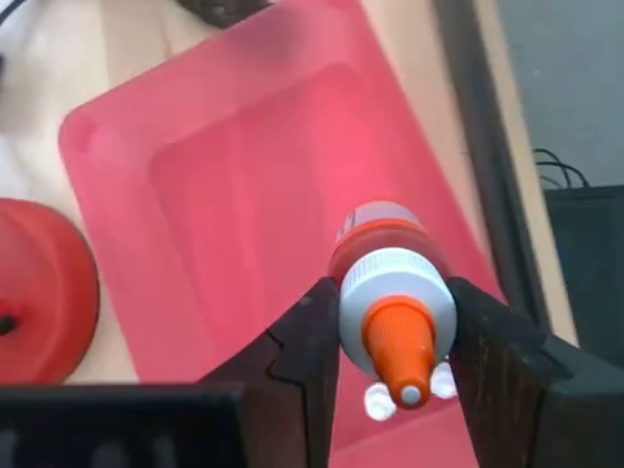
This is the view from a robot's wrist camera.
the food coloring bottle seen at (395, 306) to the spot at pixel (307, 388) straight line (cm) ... 3
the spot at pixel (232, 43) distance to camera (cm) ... 31
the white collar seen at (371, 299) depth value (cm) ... 9
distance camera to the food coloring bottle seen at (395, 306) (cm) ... 9
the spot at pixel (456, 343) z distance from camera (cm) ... 9
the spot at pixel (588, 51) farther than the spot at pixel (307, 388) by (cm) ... 98
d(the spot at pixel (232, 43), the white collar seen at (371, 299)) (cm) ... 28
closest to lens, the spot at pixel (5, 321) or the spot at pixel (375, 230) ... spot at pixel (375, 230)
